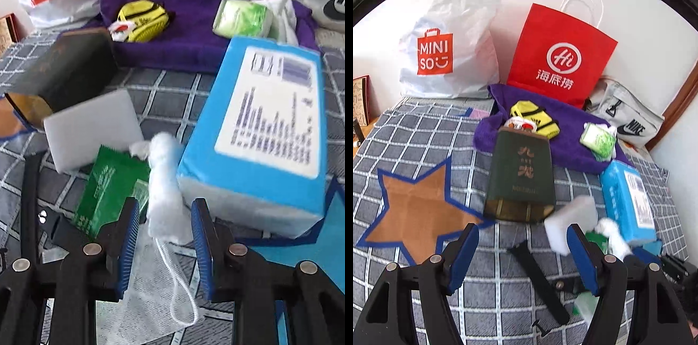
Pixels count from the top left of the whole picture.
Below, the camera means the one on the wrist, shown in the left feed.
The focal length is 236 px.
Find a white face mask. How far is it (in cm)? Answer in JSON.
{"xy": [165, 190], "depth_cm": 14.3}
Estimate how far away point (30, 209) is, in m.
0.189
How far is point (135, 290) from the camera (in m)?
0.140
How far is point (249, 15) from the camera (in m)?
0.241
